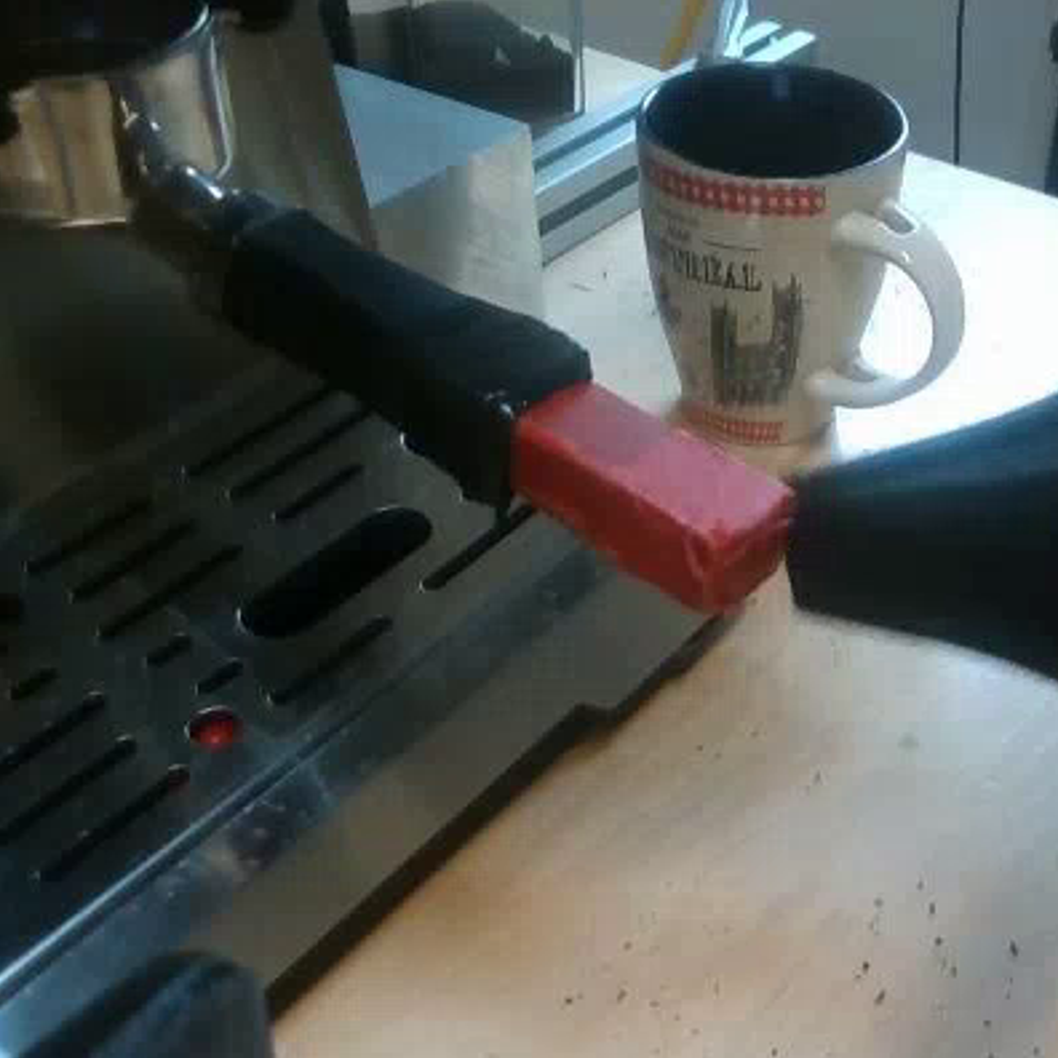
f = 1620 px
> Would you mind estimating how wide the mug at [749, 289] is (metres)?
0.084 metres.
